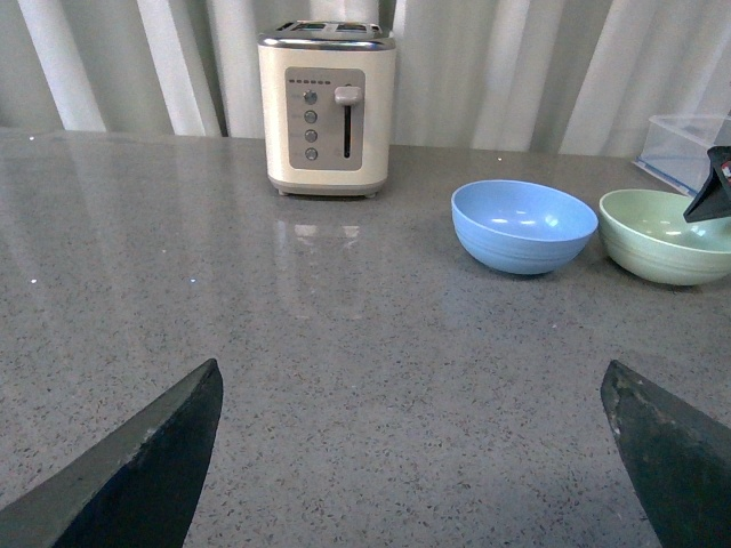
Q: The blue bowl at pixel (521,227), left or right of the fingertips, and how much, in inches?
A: right by 6.2 in
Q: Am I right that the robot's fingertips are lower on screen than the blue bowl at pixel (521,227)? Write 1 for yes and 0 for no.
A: 1
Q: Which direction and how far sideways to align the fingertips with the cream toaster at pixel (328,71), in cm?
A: left by 4.6 cm
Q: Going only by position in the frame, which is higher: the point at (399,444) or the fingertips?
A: the fingertips
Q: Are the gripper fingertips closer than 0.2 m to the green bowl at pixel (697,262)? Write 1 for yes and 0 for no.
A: 0
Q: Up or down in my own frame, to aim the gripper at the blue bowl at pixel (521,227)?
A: down
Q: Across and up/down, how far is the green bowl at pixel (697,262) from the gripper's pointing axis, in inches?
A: right by 10.7 in, then down by 4.2 in
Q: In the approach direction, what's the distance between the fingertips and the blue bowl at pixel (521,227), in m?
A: 0.366 m
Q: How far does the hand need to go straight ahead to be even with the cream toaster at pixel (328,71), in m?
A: 0.441 m
